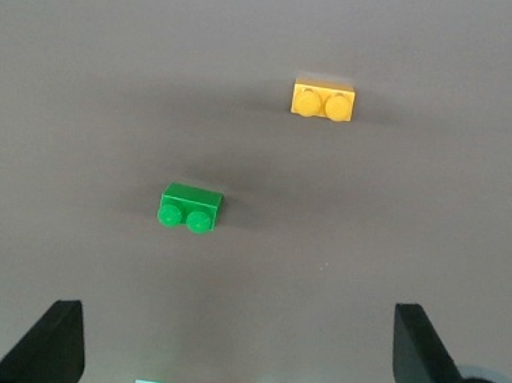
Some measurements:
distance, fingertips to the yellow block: 39.0 centimeters
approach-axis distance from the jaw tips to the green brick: 41.6 centimeters
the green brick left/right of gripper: left
